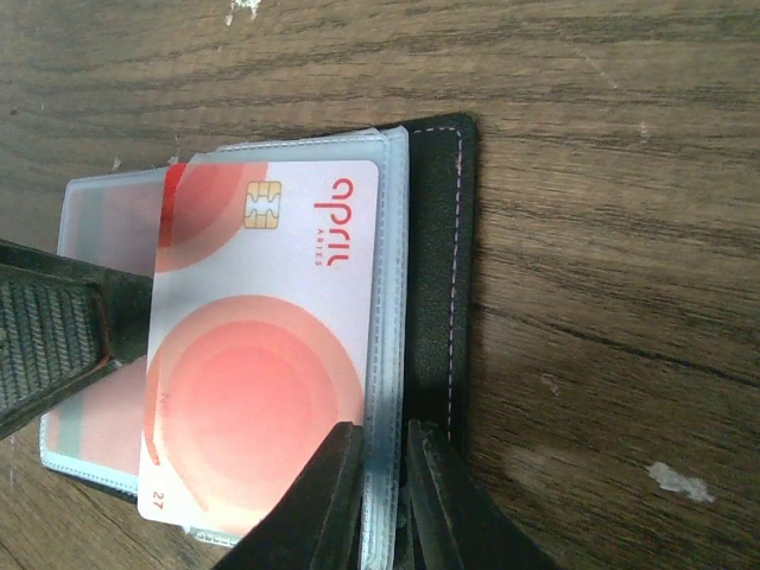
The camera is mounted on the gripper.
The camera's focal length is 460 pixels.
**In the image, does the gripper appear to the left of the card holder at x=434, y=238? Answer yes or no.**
yes

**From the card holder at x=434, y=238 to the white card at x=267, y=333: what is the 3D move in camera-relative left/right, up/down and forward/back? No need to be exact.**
4 cm to the left, 2 cm down, 0 cm forward

